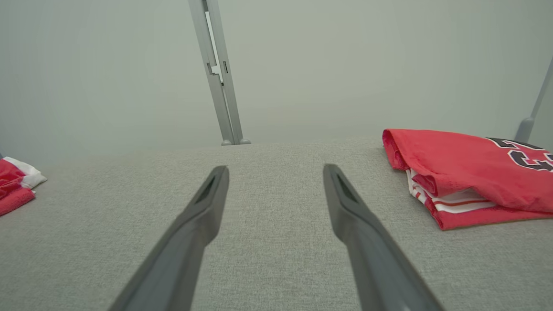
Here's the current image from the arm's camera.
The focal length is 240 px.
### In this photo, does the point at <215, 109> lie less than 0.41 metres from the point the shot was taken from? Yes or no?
no

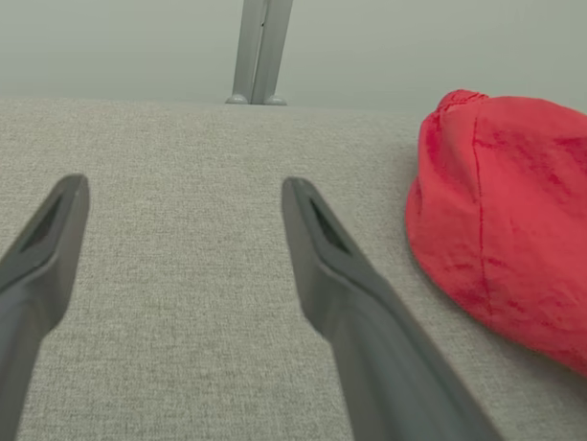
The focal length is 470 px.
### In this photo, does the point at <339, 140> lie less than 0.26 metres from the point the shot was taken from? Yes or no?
no

